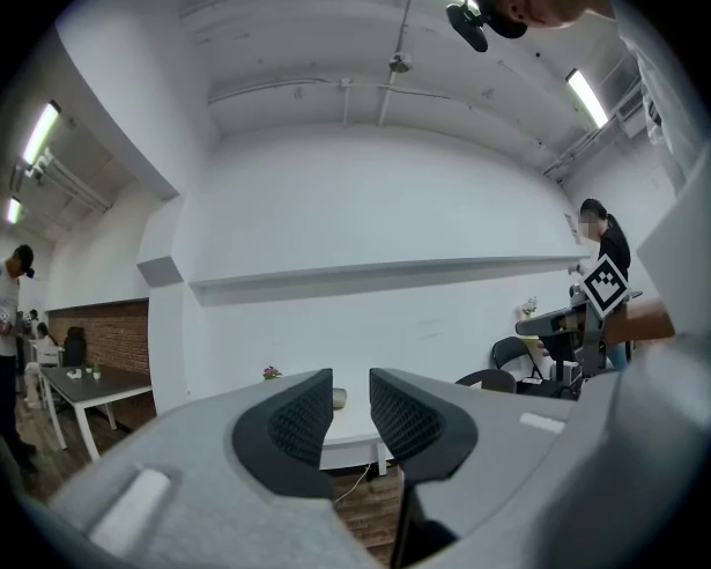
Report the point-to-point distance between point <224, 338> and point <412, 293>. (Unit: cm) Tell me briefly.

The straight-line distance between point <224, 338> and point <412, 293> is 142.0 centimeters.

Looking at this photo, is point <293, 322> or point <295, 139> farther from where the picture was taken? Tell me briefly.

Of point <293, 322> and point <295, 139>, the more remote from the camera is point <295, 139>.

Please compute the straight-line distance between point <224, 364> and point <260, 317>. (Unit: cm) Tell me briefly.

The estimated distance from point <260, 317> to point <224, 364> is 45.2 centimeters.

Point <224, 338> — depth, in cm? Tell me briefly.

The z-distance from the camera to point <224, 338> is 105.0 centimeters.

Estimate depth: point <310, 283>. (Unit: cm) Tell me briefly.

The estimated depth of point <310, 283> from the camera is 121.2 centimeters.

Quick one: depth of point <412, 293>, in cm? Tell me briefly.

Point <412, 293> sits 127.4 centimeters from the camera.

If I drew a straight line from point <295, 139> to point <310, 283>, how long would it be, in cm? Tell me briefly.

The estimated distance from point <310, 283> to point <295, 139> is 143.0 centimeters.

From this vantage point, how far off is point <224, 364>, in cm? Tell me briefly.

The distance between the lens and point <224, 364> is 100.4 centimeters.

